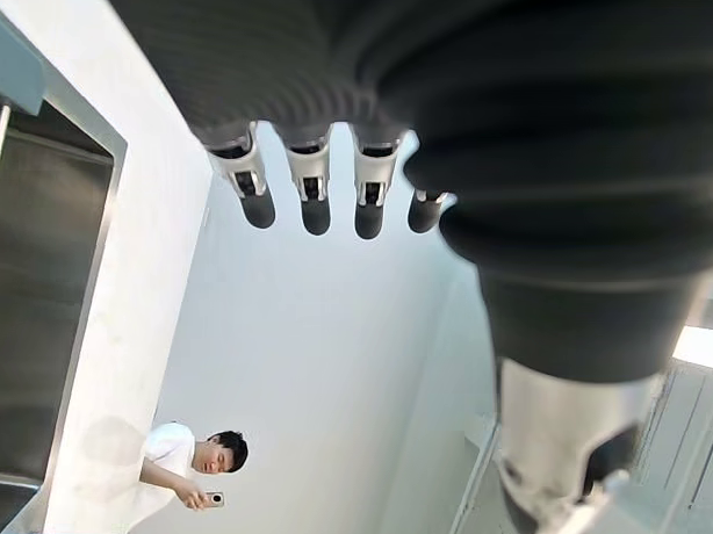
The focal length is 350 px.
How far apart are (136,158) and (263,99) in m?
0.53

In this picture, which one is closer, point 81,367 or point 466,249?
point 466,249

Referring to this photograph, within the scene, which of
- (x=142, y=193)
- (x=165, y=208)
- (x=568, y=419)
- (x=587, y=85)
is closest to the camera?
(x=587, y=85)

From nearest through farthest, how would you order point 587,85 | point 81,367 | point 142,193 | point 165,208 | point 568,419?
point 587,85 → point 568,419 → point 81,367 → point 142,193 → point 165,208

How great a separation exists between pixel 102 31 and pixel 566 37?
42.0 cm

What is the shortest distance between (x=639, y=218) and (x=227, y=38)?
72 millimetres

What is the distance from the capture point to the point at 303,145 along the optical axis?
12.1 centimetres

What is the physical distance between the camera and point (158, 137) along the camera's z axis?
584 mm

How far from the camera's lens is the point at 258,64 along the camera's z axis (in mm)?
67

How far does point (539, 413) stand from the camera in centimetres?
6.9

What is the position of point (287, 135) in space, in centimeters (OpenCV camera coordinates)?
(-1.8, -3.5, 9.5)

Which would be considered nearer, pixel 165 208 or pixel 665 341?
pixel 665 341

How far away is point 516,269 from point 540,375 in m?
0.02

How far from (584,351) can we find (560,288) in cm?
1.2

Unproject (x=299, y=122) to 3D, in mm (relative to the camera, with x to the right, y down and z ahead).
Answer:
(-14, -35, 85)

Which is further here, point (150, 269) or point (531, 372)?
point (150, 269)

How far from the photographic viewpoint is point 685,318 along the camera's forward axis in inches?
2.37

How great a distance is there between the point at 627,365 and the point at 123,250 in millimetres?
635

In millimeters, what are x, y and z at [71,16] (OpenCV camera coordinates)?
(-215, -188, 270)

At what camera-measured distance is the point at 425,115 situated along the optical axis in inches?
2.39

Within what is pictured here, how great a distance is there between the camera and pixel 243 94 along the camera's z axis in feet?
0.25

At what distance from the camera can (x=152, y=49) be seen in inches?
2.72

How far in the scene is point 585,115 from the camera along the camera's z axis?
0.150 ft
